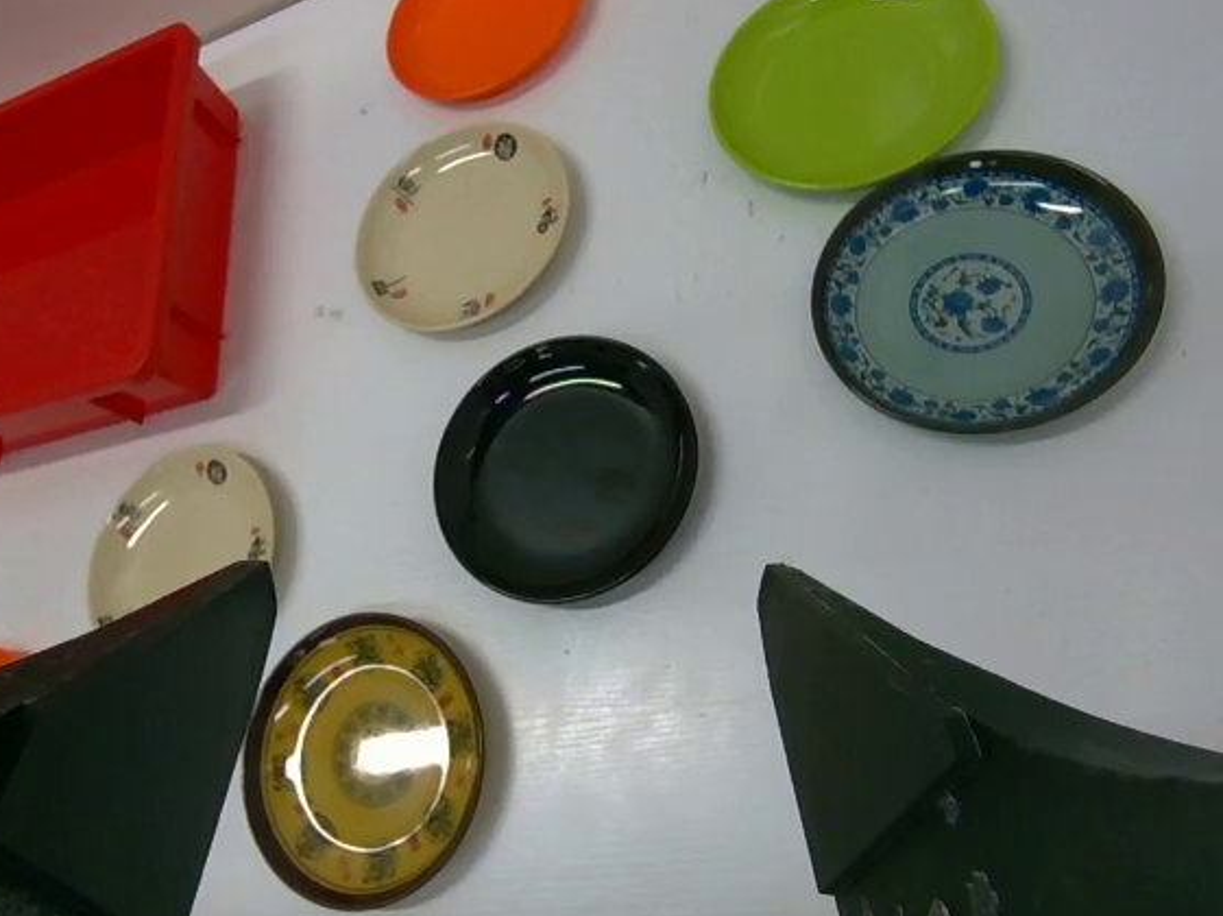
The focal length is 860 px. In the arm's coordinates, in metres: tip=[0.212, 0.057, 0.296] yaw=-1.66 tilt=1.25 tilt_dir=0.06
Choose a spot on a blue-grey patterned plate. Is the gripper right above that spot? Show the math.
Blue-grey patterned plate: at (988, 295)
Spot straight below the gripper: (779, 711)
Error right in the picture ~ 0.116 m
Error up in the picture ~ 0.192 m
Picture right, in the arm's axes = (cos(yaw), sin(yaw)) = (cos(-1.66), sin(-1.66)) = (-0.089, -0.996)
Picture up, in the arm's axes = (-sin(yaw), cos(yaw)) = (0.996, -0.089)
Move = error right * picture right + error up * picture up = 0.116 * (-0.089, -0.996) + 0.192 * (0.996, -0.089) = (0.181, -0.133) m
Target = tip + move = (0.212, 0.057) + (0.181, -0.133) = (0.393, -0.076) m
Length of the move = sqrt(0.181**2 + (-0.133)**2) = 0.225 m
Lined up (within 0.02 m)? 0.225 >= 0.02, so no
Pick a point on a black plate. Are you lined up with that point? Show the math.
Black plate: at (572, 450)
Spot straight below the gripper: (779, 711)
Error right in the picture ~ -0.099 m
Error up in the picture ~ 0.141 m
Picture right, in the arm's axes = (cos(yaw), sin(yaw)) = (cos(-1.66), sin(-1.66)) = (-0.089, -0.996)
Picture up, in the arm's axes = (-sin(yaw), cos(yaw)) = (0.996, -0.089)
Move = error right * picture right + error up * picture up = -0.099 * (-0.089, -0.996) + 0.141 * (0.996, -0.089) = (0.149, 0.086) m
Target = tip + move = (0.212, 0.057) + (0.149, 0.086) = (0.361, 0.143) m
Length of the move = sqrt(0.149**2 + 0.086**2) = 0.172 m
Lined up (within 0.02 m)? 0.172 >= 0.02, so no
